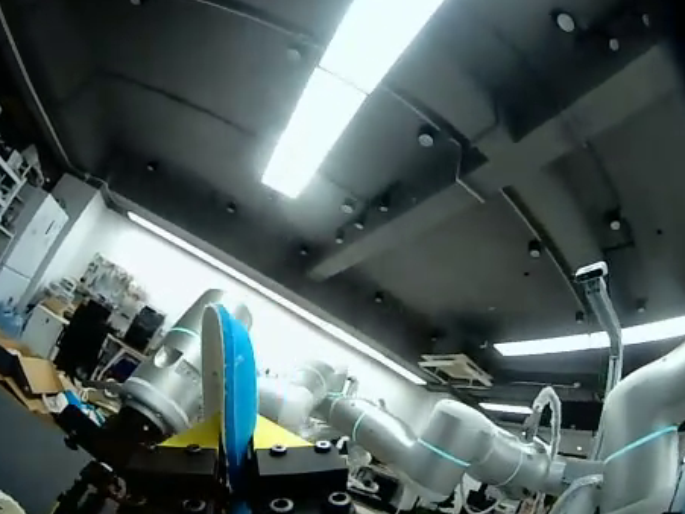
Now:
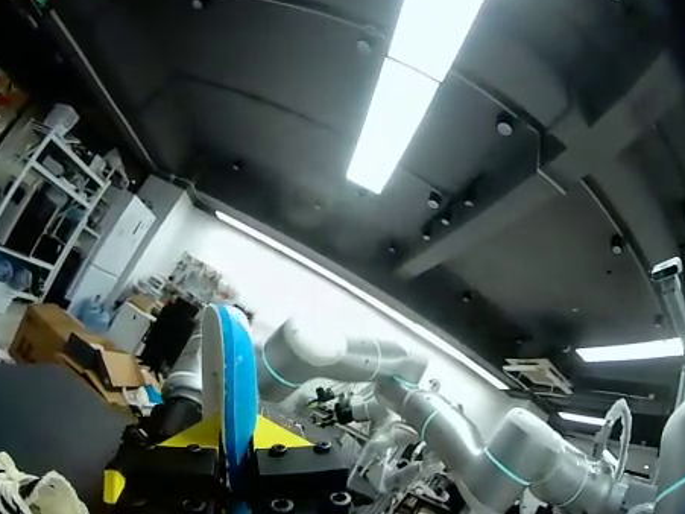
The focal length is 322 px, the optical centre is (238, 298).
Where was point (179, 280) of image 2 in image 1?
[91, 282]
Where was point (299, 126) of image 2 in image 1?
[220, 130]
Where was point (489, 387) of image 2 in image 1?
[406, 382]
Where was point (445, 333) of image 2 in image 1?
[358, 332]
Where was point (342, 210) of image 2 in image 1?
[255, 213]
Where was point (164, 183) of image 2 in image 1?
[78, 182]
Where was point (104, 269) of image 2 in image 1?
[16, 271]
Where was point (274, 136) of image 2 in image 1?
[192, 137]
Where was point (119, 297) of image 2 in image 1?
[31, 300]
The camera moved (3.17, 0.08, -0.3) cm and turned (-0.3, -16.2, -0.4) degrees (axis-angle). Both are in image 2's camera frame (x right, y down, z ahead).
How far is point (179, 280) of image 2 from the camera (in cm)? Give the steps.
Match in image 1: (91, 282)
Lens distortion: too large to triangulate
Depth ≈ 525.3 cm
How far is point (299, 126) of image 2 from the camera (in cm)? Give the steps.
Match in image 1: (220, 130)
Lens distortion: too large to triangulate
Depth ≈ 319.0 cm
